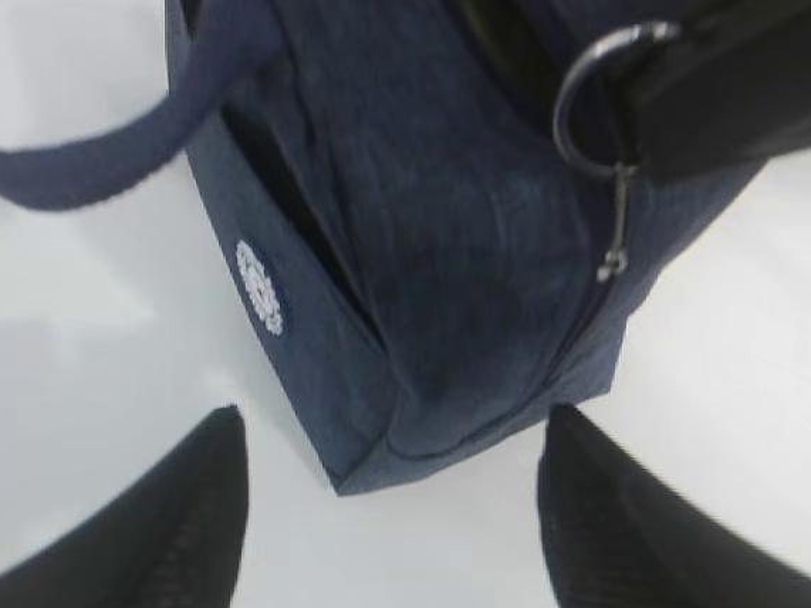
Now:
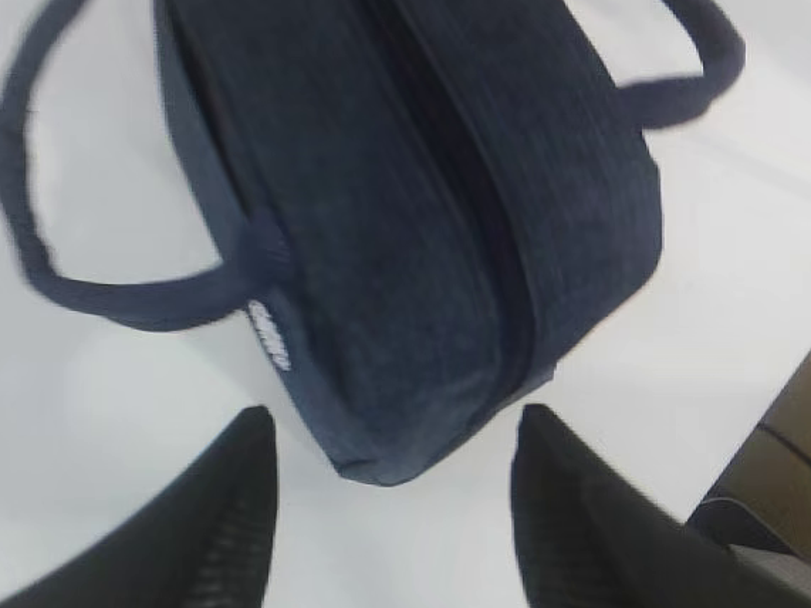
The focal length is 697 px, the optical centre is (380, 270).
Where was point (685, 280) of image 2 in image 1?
[799, 443]
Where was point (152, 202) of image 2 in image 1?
[105, 301]
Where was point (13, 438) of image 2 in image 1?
out of view
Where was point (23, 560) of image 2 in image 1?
out of view
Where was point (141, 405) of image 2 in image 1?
hidden
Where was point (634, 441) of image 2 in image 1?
out of view
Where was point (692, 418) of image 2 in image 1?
out of view
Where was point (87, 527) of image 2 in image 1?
out of view
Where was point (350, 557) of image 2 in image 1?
out of view
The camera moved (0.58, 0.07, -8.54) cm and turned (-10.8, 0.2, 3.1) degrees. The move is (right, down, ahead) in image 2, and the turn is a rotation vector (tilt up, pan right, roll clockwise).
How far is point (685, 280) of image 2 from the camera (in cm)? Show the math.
Match in image 1: (799, 443)
Lens distortion: small
Without the rotation = (799, 443) rotated by (10.8, -0.2, -3.1) degrees = (790, 286)
Disparity in x = 790 - 685 = 105 px
Pixels from centre = 790 - 380 = 410 px
Depth = (focal length · move right - pixels from centre · move ahead) / disparity = (697 · 0.58 - 410 · (-8.54)) / 105 = (404.26 - (-3501.4)) / 105 = 3905.66 / 105 = 37.2 cm
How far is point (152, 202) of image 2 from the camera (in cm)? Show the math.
Match in image 1: (105, 301)
Lens distortion: small
Without the rotation = (105, 301) rotated by (10.8, -0.2, -3.1) degrees = (99, 184)
Disparity in x = 99 - 152 = -53 px
Pixels from centre = 99 - 380 = -281 px
Depth = (focal length · move right - pixels from centre · move ahead) / disparity = (697 · 0.58 - (-281) · (-8.54)) / (-53) = (404.26 - 2399.74) / (-53) = -1995.48 / (-53) = 37.7 cm
